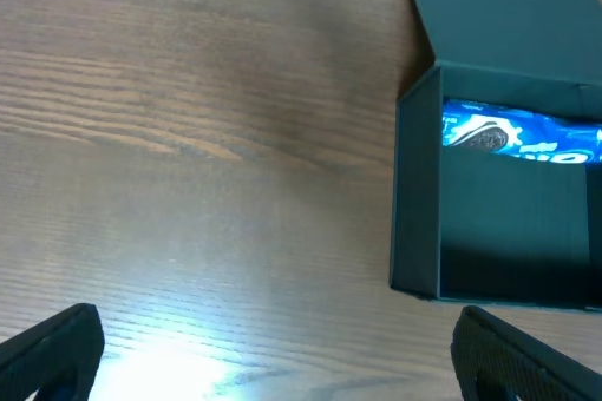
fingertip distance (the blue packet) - 0.32 metres.
